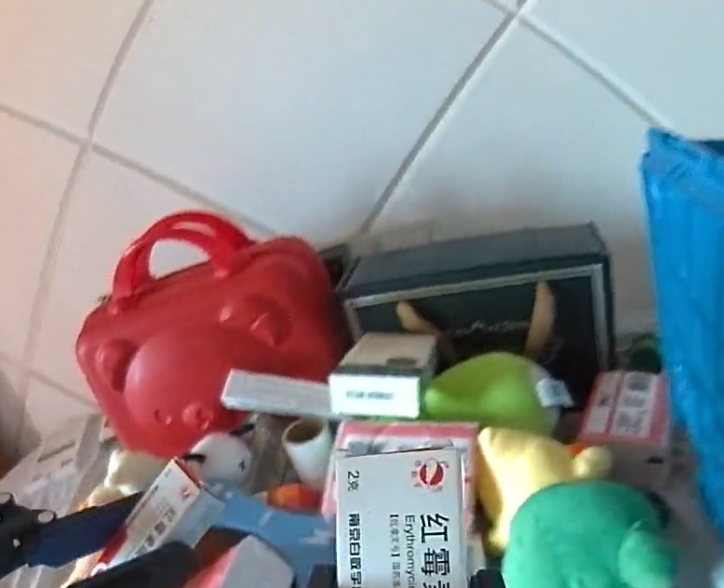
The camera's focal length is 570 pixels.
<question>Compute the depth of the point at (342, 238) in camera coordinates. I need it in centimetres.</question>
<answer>About 78.6 centimetres.</answer>
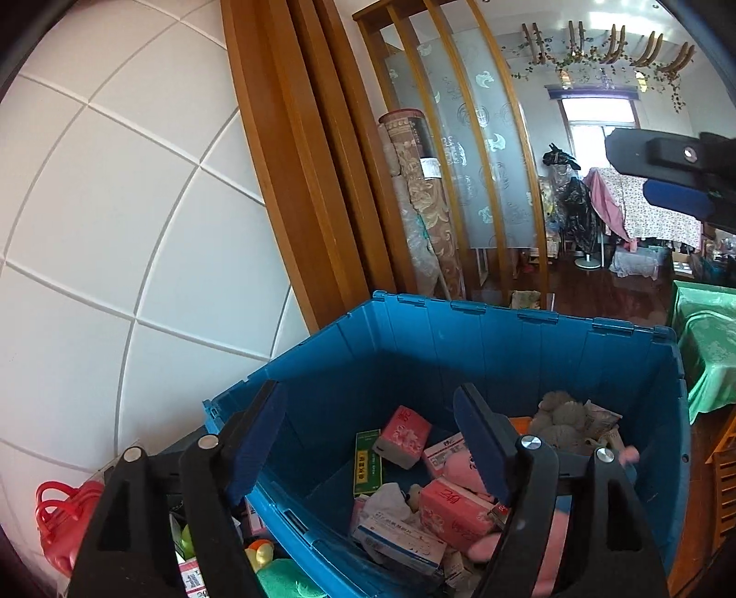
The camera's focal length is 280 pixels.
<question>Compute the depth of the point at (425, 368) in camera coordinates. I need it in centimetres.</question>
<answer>About 53.5 centimetres.</answer>
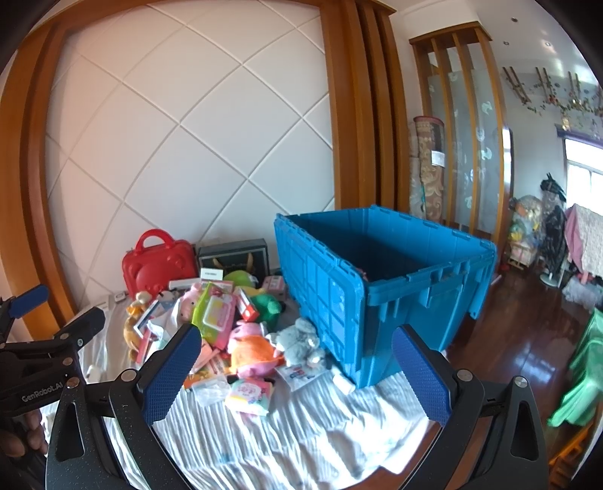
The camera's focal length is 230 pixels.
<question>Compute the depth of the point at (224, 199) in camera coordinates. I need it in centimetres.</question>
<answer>About 100.4 centimetres.</answer>
